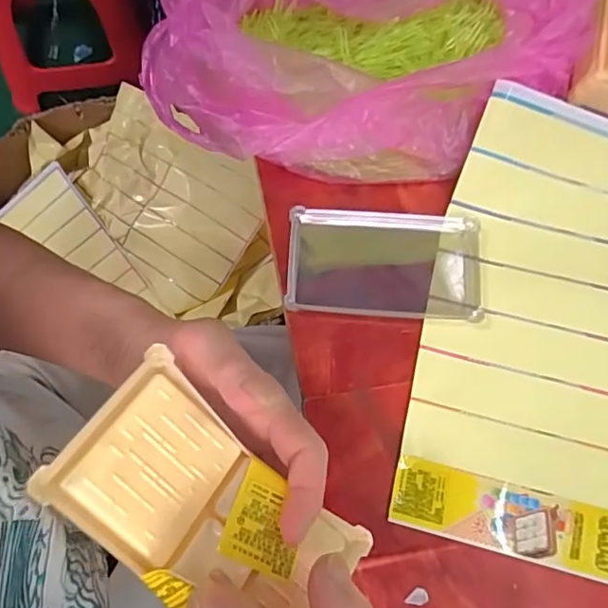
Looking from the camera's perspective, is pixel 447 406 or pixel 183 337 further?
pixel 447 406

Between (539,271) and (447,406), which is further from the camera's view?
(539,271)

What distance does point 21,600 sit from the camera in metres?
0.23

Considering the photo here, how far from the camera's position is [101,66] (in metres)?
1.19

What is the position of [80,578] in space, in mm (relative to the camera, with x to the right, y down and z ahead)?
(-121, 148, 272)

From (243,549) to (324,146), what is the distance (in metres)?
0.30

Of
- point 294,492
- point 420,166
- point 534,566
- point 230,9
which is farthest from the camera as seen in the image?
point 420,166

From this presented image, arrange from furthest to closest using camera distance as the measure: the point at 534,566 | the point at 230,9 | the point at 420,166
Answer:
the point at 420,166 → the point at 230,9 → the point at 534,566

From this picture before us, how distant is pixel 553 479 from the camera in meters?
0.38

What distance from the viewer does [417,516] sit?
362mm

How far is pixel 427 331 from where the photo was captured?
16.09 inches

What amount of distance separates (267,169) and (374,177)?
0.09 meters

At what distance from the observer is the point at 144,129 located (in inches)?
35.08

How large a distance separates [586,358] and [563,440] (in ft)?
0.21

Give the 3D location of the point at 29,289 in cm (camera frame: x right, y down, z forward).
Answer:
(-16.3, -0.8, 30.2)

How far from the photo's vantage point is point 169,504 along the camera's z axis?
0.21 m

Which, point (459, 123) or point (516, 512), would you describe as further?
point (459, 123)

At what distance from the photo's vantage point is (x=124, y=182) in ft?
2.82

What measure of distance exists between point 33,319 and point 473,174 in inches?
13.24

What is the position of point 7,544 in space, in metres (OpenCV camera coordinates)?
(-0.135, 0.109, 0.225)

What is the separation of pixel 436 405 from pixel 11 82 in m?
1.25

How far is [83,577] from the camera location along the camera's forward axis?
0.27 meters

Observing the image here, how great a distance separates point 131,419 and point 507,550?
272 mm
